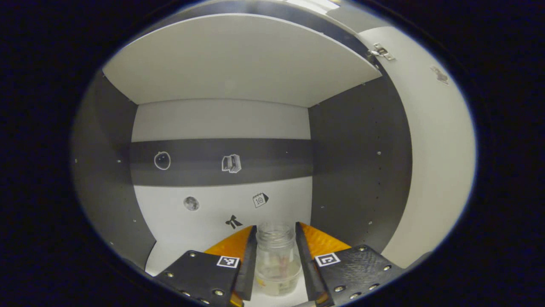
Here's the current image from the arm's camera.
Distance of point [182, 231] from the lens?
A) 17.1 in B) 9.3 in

B

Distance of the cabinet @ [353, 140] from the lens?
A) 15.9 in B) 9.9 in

B

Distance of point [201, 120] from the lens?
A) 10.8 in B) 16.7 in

A

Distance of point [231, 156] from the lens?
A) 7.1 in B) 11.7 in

B

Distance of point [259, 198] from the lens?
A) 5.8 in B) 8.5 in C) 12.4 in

C

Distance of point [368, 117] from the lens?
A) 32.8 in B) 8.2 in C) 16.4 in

B

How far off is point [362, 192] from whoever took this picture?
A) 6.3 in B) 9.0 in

B

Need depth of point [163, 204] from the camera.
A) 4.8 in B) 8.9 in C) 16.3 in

B

